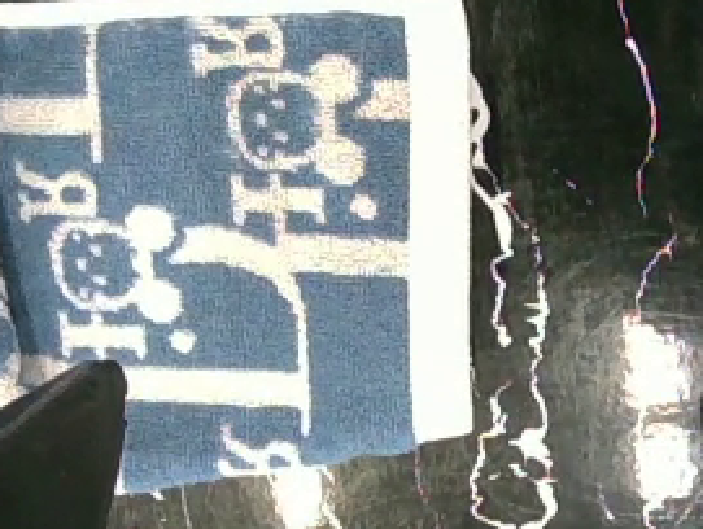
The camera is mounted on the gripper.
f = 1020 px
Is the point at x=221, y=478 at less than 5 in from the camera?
No
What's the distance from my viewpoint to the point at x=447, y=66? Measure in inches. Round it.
~10 in
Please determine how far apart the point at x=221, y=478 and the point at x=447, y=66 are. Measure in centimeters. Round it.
~13 cm
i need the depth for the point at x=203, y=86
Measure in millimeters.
~263 mm
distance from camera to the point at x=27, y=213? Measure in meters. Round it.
~0.28 m
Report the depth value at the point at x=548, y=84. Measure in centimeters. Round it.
~25 cm
